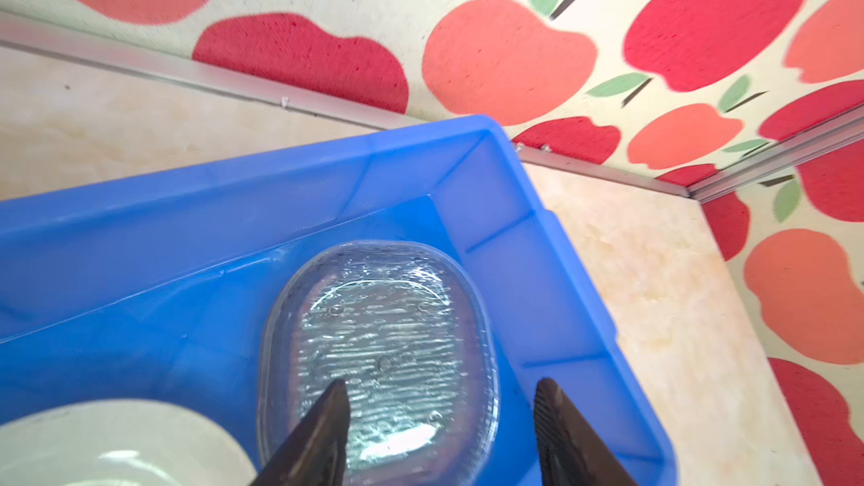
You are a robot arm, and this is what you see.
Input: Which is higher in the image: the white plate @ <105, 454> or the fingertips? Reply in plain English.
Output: In the image, the fingertips appear higher than the white plate @ <105, 454>.
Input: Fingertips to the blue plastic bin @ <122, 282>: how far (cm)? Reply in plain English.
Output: The blue plastic bin @ <122, 282> is located 16.9 centimetres from the end effector's fingertips.
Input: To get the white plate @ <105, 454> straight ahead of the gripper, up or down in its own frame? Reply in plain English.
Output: For pointing at the white plate @ <105, 454>, the required vertical shift in the gripper frame is down.
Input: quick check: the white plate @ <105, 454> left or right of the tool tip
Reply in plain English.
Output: To grasp the white plate @ <105, 454>, the jaws have to slide left.
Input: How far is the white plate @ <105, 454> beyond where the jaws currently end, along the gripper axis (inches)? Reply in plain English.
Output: Moving straight along its axis, the tool tip reaches the level of the white plate @ <105, 454> after 1.1 inches.
